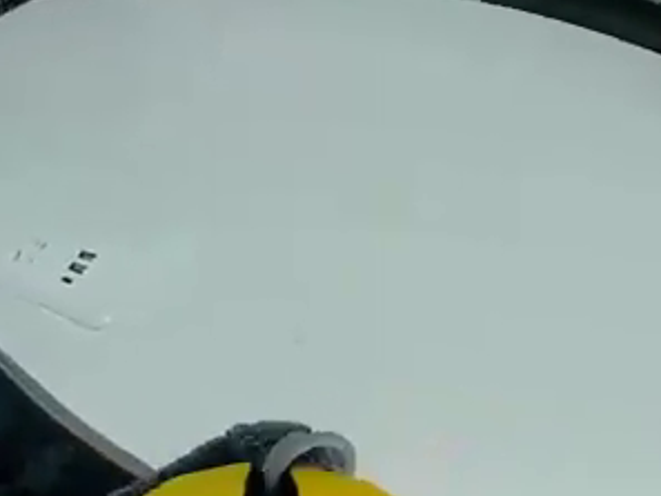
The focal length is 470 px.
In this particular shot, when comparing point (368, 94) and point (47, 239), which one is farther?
point (368, 94)

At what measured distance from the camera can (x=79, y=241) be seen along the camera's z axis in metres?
0.27

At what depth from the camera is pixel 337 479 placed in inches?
3.97

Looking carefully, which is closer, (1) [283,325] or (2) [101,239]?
(1) [283,325]

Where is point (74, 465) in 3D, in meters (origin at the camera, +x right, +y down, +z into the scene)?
(-0.107, 0.096, 0.164)

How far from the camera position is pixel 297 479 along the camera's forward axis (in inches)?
3.96

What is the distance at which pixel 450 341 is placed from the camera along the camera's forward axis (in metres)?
0.22

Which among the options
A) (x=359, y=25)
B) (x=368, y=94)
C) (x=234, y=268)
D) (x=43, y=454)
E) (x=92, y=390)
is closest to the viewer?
(x=43, y=454)

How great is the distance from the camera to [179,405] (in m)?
0.20

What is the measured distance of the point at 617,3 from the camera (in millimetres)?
1474

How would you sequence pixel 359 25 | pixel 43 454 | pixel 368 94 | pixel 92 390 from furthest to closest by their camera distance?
pixel 359 25, pixel 368 94, pixel 92 390, pixel 43 454

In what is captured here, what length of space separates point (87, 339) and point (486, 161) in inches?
10.98

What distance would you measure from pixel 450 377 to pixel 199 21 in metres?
0.51

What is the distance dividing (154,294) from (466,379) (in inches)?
6.47

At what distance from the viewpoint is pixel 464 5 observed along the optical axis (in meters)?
0.56

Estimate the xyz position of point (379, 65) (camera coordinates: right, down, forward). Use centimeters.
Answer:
(4.9, -17.0, 41.6)

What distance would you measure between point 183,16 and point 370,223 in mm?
446

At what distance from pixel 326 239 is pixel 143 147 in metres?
0.17

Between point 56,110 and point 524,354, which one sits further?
point 56,110

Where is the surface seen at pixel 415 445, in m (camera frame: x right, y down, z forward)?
(0.038, 0.084, 0.186)

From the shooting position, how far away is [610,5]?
1492 mm

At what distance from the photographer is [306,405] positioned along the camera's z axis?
0.20 metres

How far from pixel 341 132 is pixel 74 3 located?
26.42 inches
